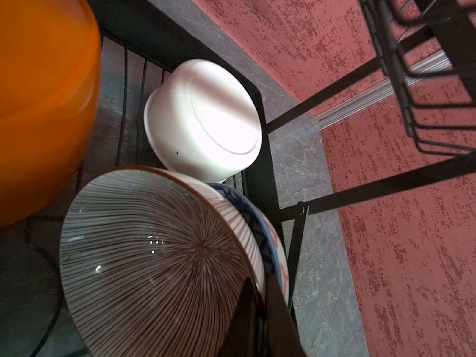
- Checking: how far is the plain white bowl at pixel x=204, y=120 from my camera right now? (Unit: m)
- 0.16 m
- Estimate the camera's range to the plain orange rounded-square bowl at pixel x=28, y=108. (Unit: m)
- 0.06 m
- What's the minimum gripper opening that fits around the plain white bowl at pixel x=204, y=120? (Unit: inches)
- 4 in
